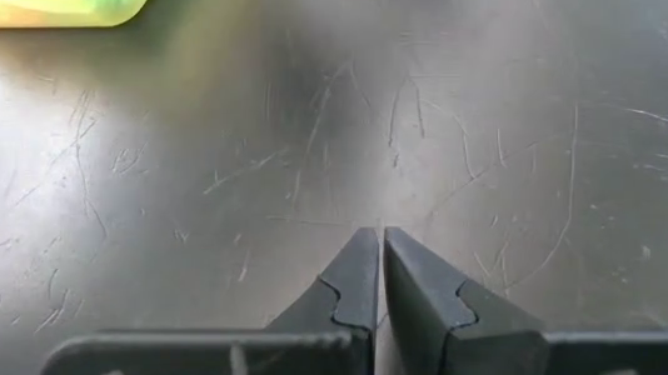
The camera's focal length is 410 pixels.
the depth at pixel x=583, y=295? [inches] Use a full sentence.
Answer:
Along the camera's viewing axis, pixel x=583, y=295 is 4.8 inches out.
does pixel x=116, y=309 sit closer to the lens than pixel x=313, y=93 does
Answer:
yes
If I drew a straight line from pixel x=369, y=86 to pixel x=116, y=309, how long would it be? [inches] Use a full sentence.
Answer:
As the crow flies, pixel x=369, y=86 to pixel x=116, y=309 is 5.4 inches.
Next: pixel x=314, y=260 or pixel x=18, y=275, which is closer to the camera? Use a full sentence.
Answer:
Of pixel x=314, y=260 and pixel x=18, y=275, the one in front from the camera's view is pixel x=314, y=260.
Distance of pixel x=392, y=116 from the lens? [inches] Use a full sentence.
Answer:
Pixel x=392, y=116 appears at a camera distance of 6.6 inches.
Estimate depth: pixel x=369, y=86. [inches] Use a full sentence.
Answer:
Looking through the camera, pixel x=369, y=86 is about 7.0 inches away.
